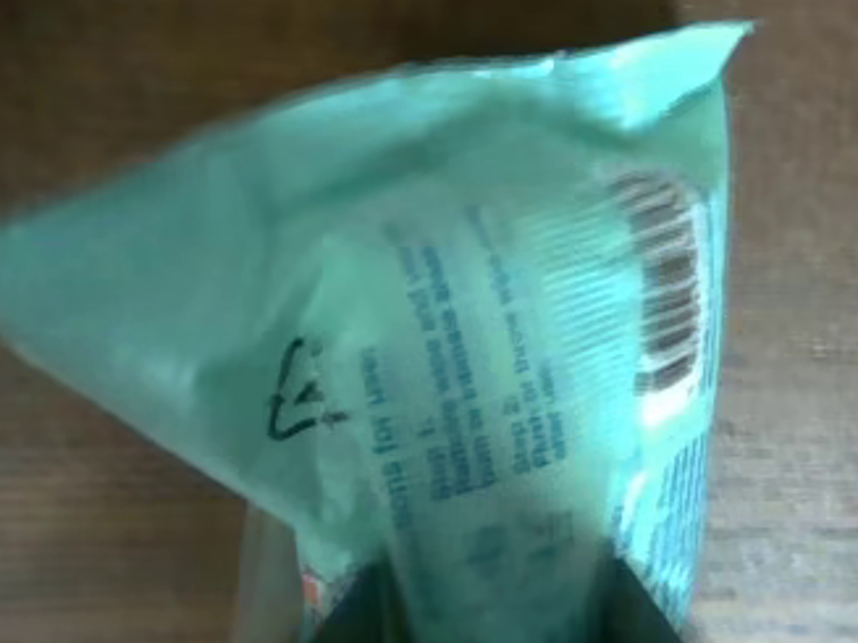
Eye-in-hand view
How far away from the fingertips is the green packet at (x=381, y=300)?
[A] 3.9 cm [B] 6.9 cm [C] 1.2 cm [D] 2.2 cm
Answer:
A
